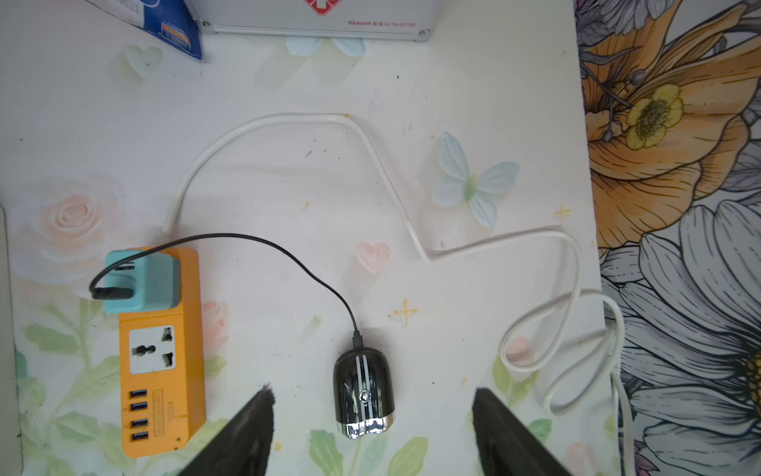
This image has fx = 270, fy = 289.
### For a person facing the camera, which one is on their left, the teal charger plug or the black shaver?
the black shaver

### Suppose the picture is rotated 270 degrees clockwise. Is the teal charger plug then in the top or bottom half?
bottom

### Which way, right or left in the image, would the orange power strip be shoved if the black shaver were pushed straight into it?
left

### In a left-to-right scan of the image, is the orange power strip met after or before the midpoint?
before

